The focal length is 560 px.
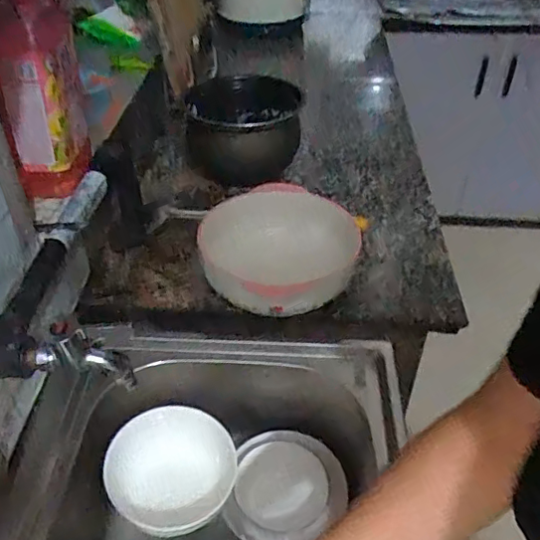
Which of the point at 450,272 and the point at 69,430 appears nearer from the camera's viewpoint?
the point at 69,430

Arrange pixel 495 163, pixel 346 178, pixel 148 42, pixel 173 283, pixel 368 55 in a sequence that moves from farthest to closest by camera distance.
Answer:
pixel 368 55 → pixel 495 163 → pixel 148 42 → pixel 346 178 → pixel 173 283

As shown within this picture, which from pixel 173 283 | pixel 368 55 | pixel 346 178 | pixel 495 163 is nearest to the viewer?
pixel 173 283

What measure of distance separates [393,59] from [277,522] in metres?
1.448

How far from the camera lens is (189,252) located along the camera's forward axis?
0.790 m

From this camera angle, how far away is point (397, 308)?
71.2 centimetres

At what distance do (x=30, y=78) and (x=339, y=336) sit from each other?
1.504ft

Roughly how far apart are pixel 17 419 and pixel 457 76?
1.661 meters

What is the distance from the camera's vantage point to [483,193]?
6.335 ft

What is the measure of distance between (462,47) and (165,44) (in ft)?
3.643

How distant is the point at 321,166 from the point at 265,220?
25.2 centimetres

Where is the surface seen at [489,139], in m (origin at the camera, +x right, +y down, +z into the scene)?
(0.715, -0.424, 1.868)

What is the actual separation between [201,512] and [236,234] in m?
0.341

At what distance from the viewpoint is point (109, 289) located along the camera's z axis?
72.0 centimetres

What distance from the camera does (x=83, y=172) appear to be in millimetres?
685

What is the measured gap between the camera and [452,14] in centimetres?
176.1

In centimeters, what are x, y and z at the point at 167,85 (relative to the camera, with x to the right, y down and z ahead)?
(-19.5, -35.2, 106.2)

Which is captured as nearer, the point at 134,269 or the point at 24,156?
the point at 24,156

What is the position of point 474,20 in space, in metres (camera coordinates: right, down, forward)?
(0.627, -0.765, 1.762)

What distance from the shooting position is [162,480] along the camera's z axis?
0.597 m

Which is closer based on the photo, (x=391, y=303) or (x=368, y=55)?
(x=391, y=303)

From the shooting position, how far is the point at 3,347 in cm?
45.9

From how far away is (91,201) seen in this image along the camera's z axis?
2.205 ft
